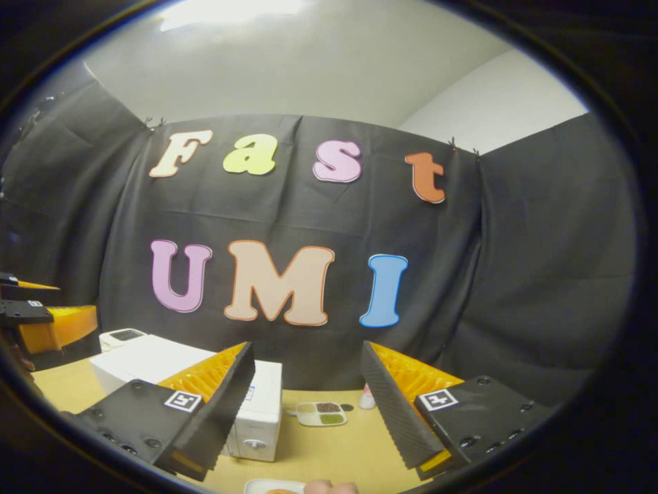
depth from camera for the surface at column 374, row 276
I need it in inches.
29.8 in
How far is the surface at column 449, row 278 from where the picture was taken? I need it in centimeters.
75.5 cm
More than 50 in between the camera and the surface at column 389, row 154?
no
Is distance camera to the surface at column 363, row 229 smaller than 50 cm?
no
